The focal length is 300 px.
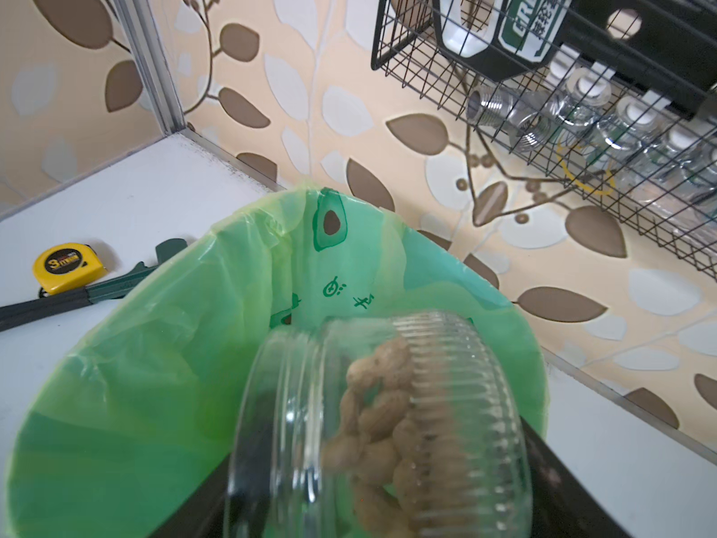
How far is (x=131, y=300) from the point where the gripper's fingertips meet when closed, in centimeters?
13.9

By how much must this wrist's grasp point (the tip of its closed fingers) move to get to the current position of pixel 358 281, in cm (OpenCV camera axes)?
(-0.8, -3.9, 16.3)

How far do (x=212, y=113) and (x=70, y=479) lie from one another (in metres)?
0.56

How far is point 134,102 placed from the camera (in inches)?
22.12

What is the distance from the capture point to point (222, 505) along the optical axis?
6.9cm

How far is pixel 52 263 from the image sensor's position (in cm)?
41.5

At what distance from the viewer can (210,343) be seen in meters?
0.21

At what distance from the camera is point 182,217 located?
20.19 inches

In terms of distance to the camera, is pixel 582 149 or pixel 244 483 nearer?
pixel 244 483

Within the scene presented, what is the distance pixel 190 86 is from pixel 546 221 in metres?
0.61

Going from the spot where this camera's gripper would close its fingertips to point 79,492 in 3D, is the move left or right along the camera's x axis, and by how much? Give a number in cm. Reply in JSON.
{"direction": "left", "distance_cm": 12.8}

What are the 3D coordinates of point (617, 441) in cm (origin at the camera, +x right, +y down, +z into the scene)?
(39.8, 24.7, 42.9)

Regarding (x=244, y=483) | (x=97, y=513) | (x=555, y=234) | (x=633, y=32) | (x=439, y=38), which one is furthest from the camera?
(x=555, y=234)

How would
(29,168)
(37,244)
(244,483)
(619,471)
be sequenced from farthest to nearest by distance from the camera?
(29,168) > (37,244) > (619,471) > (244,483)

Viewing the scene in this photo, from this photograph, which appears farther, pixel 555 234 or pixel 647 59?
pixel 555 234

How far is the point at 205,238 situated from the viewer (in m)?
0.18

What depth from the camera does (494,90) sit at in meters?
0.17

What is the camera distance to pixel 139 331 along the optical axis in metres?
0.16

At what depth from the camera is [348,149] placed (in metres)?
0.45

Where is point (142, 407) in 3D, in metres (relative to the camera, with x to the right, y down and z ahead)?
(-0.113, 0.068, 0.172)

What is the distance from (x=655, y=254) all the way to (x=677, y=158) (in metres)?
0.26

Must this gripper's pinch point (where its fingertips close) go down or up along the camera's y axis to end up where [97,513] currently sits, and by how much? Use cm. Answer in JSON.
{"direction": "down", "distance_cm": 5.3}

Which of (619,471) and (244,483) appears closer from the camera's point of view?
(244,483)

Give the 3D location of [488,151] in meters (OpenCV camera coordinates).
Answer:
(0.159, -0.133, 0.349)

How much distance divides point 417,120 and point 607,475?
53.0cm

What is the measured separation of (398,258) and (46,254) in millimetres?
468

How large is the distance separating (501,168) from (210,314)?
13.40 inches
